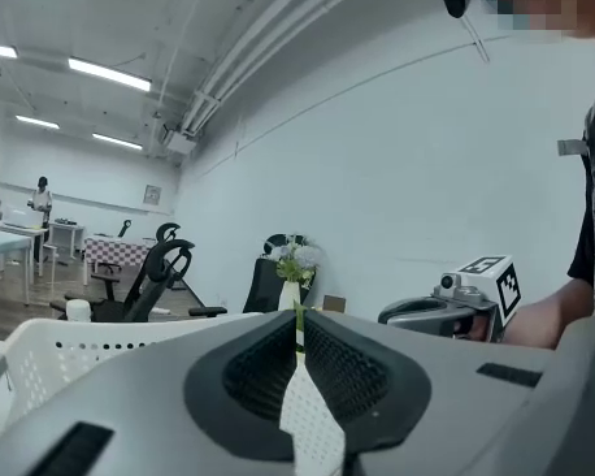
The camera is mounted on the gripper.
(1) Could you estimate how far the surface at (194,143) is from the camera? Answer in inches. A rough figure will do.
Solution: 144 in.
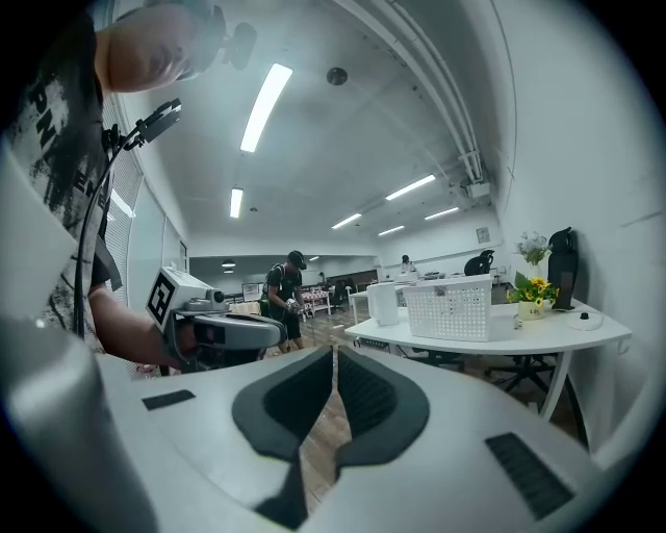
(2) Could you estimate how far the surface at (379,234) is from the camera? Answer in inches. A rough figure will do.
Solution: 260 in.
